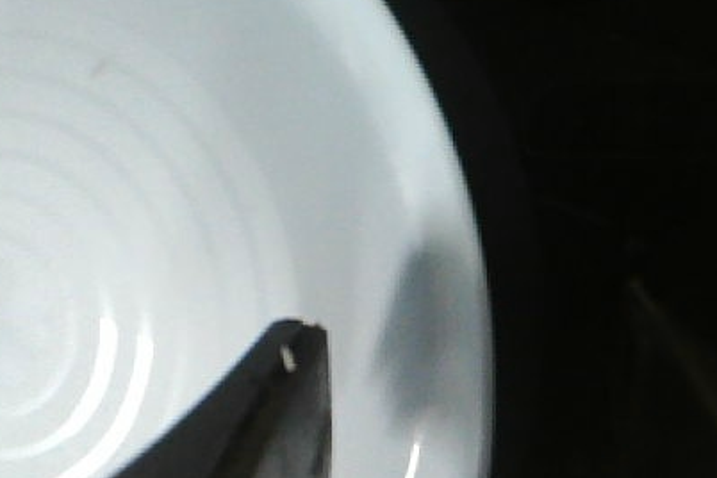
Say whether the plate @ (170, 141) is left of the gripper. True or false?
True
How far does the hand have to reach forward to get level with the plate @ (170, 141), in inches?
1.5 in
